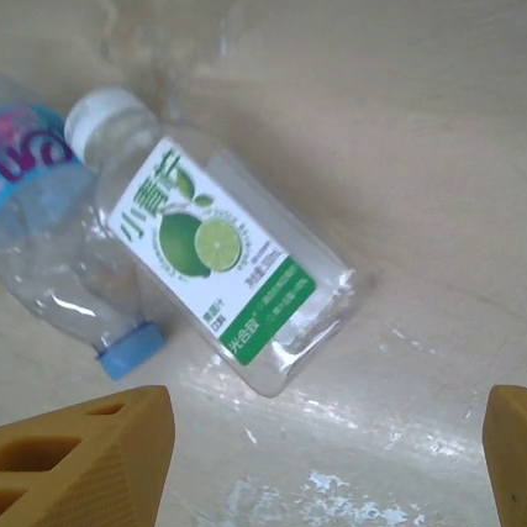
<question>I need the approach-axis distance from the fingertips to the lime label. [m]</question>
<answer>approximately 0.112 m</answer>
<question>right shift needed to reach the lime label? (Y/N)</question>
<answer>N</answer>
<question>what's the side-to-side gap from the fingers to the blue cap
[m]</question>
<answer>left: 0.098 m</answer>
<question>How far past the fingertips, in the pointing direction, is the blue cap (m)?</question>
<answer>approximately 0.120 m</answer>
